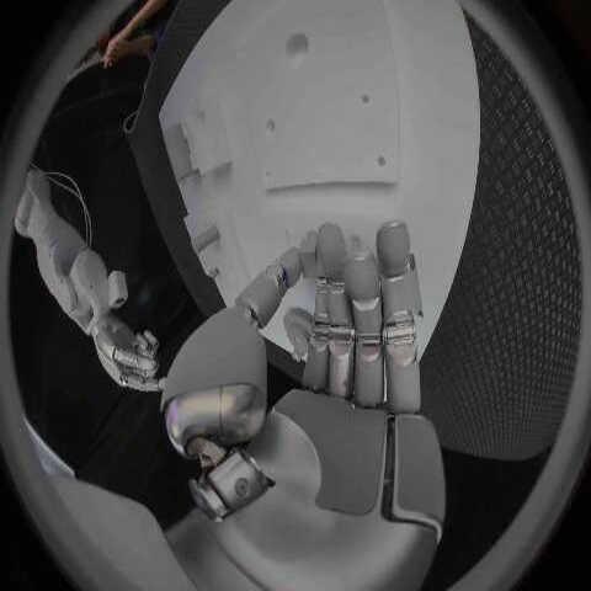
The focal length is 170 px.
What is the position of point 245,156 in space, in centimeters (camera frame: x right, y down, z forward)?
(-4.9, -10.4, 13.3)

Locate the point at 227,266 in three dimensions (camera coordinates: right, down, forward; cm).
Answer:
(-10.7, -3.6, 24.2)

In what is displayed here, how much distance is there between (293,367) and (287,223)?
0.273 meters

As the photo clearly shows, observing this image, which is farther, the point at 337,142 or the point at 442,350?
the point at 442,350

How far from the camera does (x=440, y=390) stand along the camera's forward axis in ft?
0.480

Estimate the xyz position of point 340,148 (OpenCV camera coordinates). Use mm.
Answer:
(26, -72, 86)

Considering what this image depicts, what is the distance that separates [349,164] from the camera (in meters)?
0.088

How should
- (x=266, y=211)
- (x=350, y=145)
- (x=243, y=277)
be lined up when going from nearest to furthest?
(x=350, y=145) → (x=266, y=211) → (x=243, y=277)

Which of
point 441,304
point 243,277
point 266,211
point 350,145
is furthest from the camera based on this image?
point 243,277

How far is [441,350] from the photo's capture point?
0.408ft

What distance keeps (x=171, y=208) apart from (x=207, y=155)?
277 millimetres

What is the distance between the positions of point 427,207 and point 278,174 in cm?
10.8

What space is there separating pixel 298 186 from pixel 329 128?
0.157ft

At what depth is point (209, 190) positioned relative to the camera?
0.189 m

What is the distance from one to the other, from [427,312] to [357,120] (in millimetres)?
125

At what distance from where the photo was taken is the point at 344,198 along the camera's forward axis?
111 mm

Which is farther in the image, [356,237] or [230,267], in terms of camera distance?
[230,267]

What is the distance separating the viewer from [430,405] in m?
0.168

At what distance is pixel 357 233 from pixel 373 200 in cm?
2.2

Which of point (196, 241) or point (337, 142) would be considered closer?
point (337, 142)

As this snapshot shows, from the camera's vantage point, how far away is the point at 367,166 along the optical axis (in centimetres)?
8.3

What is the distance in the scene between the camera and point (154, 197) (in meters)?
0.349

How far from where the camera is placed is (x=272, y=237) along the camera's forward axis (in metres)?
0.166
